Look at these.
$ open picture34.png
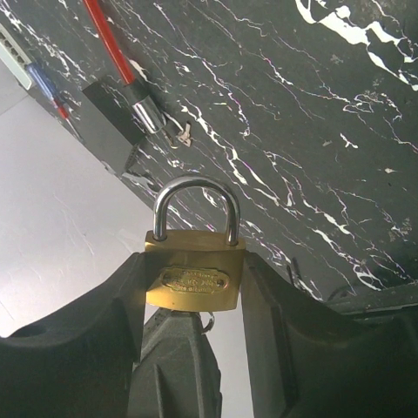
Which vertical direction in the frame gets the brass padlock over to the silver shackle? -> up
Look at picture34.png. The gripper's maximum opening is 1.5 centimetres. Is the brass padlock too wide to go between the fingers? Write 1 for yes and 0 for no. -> 1
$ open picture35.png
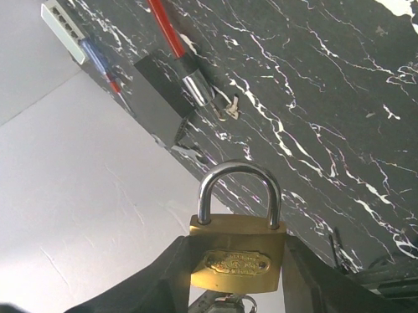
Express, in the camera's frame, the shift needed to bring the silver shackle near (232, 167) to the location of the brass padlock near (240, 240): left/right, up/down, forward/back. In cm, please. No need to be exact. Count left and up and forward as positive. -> 0, -3, 1
